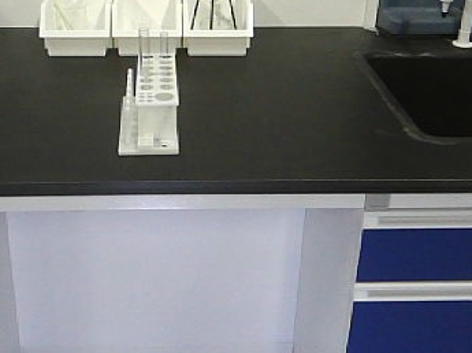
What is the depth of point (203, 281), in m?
1.567
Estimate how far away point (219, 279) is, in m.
1.564
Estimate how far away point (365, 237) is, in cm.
110.5
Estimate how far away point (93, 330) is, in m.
1.628
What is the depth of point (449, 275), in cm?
114.6
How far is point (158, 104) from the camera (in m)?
1.090
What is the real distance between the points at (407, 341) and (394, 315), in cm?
6.1
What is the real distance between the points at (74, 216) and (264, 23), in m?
0.665
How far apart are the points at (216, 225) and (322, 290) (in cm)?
27.1
